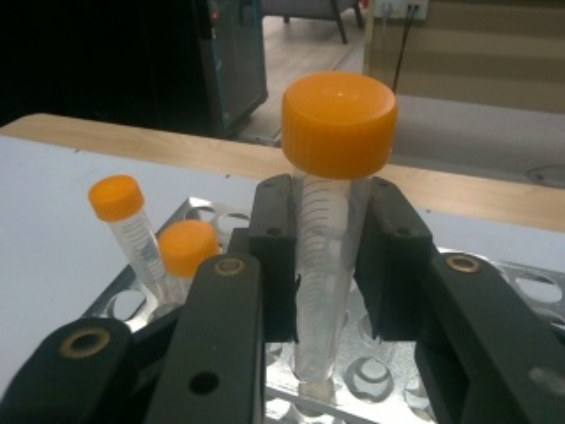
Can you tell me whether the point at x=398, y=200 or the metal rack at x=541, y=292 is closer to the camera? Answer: the point at x=398, y=200
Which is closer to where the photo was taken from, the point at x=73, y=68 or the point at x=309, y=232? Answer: the point at x=309, y=232
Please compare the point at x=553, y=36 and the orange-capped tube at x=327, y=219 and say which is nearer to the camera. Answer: the orange-capped tube at x=327, y=219
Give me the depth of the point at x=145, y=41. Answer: 1.317m
